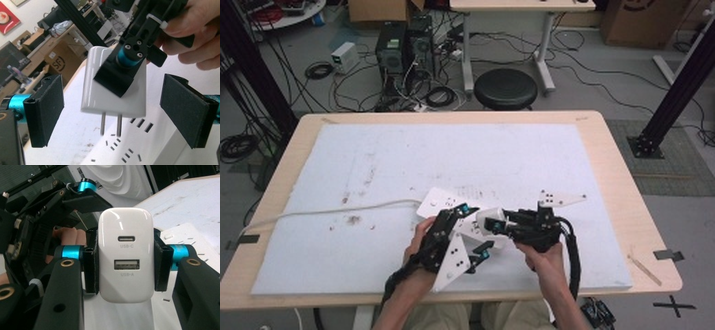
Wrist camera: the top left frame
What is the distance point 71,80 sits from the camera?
1.937ft

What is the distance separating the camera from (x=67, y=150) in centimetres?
29.4

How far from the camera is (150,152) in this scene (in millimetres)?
158

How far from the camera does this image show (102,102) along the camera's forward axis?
10.4 centimetres

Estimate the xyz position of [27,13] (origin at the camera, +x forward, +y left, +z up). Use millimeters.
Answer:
(2829, 1644, 1373)

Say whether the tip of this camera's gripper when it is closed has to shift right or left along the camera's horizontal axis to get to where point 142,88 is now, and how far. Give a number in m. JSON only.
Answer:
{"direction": "right", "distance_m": 0.023}

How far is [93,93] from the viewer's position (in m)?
0.104

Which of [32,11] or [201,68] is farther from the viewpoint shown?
[32,11]

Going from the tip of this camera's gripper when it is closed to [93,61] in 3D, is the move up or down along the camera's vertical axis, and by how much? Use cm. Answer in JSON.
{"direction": "up", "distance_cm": 2.3}

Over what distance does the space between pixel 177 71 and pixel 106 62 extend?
0.197 m

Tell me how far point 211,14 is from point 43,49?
108.66 inches

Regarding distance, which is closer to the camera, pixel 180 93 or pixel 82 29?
pixel 180 93

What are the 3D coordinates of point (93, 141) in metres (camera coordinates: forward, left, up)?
(0.267, 0.031, -0.106)

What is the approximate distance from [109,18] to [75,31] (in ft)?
3.094

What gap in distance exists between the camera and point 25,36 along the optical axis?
2.718m

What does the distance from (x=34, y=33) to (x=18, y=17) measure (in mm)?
628

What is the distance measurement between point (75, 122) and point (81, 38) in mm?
2084

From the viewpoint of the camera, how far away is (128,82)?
10.1cm

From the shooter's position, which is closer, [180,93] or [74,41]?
[180,93]

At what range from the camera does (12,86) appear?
208.2cm

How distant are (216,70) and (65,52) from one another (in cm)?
261.0

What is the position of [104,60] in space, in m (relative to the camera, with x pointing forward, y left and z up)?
(0.111, 0.005, 0.016)

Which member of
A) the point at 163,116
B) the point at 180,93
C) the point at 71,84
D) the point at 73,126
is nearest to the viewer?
the point at 180,93

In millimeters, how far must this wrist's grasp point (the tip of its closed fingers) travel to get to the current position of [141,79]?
24

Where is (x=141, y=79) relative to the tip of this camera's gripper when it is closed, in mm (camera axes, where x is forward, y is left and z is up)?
(1, -23, 10)

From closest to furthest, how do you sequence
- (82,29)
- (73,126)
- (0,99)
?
1. (73,126)
2. (82,29)
3. (0,99)

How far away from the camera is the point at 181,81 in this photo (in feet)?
0.311
